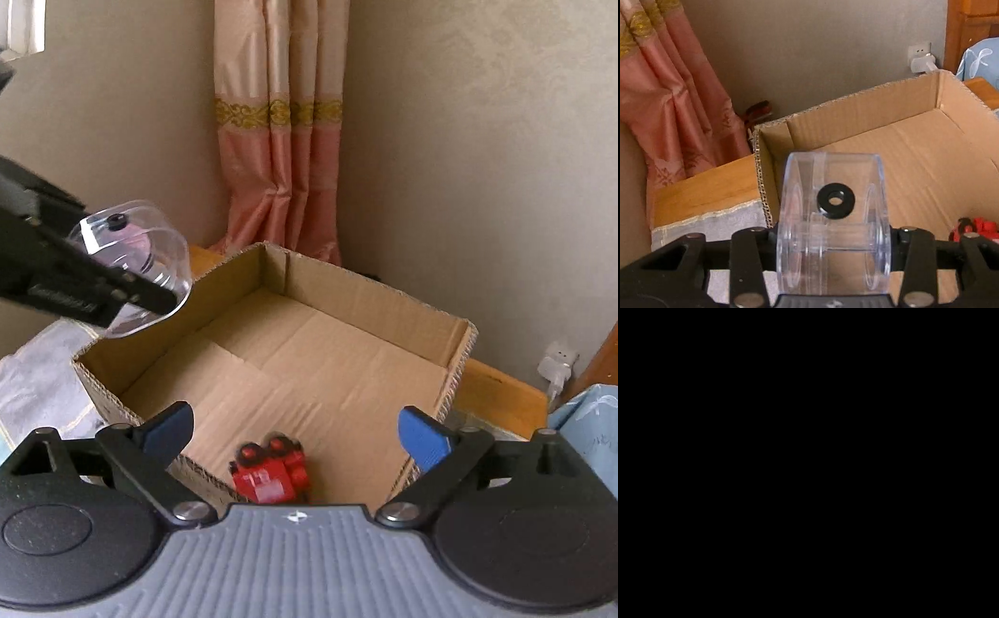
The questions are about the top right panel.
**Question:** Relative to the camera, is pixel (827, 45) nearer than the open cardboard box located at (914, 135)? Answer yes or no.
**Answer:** no

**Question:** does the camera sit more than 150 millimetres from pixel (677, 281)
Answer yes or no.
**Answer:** no

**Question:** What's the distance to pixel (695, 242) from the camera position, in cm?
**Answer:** 8.8 centimetres

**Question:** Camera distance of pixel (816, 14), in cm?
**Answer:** 76.1 centimetres

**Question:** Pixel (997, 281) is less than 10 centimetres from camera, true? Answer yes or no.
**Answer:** yes

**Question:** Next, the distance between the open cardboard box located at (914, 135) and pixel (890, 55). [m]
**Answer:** 0.640 metres

